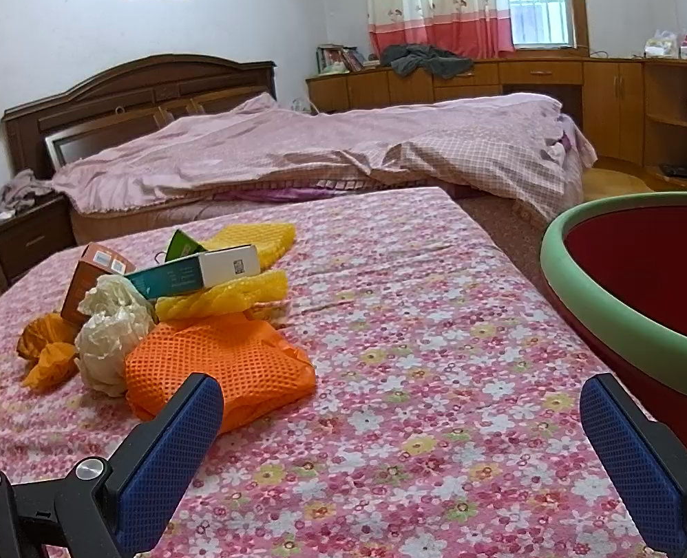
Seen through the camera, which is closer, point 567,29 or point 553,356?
point 553,356

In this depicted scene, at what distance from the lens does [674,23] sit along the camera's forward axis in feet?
6.500

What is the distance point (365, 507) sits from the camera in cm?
13.6

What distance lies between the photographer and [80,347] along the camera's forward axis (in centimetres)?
19.8

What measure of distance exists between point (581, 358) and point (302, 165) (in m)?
0.900

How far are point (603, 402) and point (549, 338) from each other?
0.395 feet

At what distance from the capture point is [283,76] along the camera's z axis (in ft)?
10.557

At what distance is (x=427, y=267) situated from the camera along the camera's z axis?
0.971 feet

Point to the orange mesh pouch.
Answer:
[222,367]

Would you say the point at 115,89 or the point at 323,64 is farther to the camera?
the point at 323,64

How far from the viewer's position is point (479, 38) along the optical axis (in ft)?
9.332

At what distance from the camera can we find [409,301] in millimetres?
261

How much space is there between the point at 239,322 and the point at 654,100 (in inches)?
107.39

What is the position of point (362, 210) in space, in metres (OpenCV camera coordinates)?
(0.020, -0.073, 0.451)

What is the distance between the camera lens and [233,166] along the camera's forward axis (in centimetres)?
119.4

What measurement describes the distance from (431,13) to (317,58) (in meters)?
1.137

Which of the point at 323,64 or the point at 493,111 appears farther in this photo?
the point at 323,64

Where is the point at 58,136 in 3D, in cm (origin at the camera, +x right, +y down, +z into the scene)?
(-145.2, -66.2, 168.6)
